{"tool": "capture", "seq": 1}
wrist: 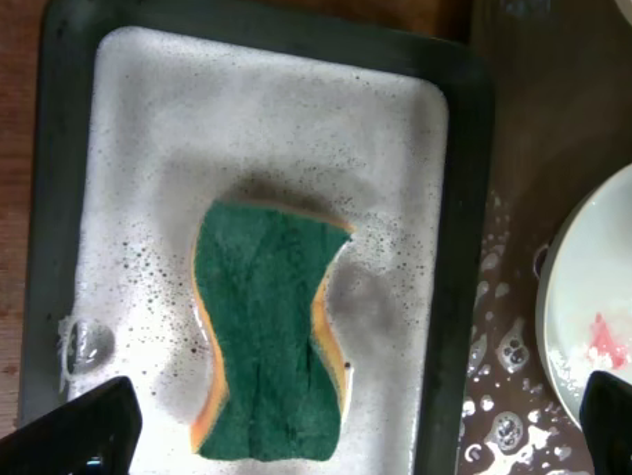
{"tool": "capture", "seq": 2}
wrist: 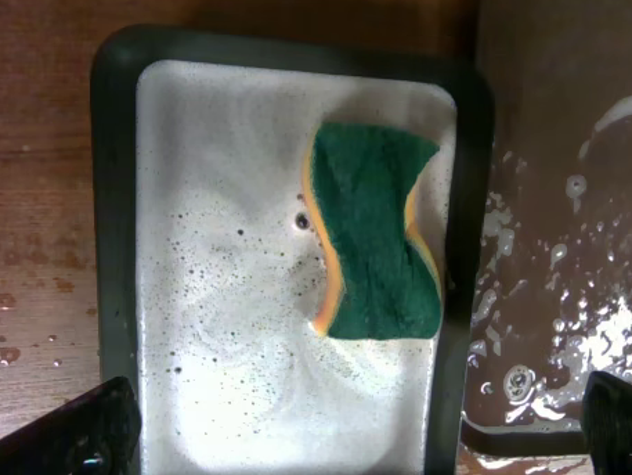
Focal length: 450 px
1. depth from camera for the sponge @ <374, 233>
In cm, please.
I'd estimate 23.5 cm.
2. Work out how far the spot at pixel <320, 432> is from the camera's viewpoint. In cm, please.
It's 27.9 cm away.
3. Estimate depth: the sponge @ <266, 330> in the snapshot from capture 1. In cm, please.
It's roughly 20.1 cm from the lens.
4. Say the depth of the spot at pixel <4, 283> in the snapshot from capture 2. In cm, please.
The depth is 26.0 cm.
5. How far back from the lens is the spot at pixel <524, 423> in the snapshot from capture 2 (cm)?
Its depth is about 28.5 cm.
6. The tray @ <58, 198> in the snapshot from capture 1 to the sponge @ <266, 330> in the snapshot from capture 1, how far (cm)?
About 10.8 cm.
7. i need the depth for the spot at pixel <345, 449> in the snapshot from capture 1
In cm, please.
Depth: 24.0 cm.
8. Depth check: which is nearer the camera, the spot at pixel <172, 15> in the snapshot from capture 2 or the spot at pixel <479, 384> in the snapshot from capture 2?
Pretty sure it's the spot at pixel <172, 15> in the snapshot from capture 2.
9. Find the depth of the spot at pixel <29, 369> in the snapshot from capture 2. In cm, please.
Around 26.7 cm.
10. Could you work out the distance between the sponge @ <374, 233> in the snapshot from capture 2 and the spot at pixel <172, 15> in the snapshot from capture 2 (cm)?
About 15.5 cm.
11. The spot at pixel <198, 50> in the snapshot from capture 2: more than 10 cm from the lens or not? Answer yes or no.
yes
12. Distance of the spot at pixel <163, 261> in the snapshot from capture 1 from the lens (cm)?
Around 22.4 cm.
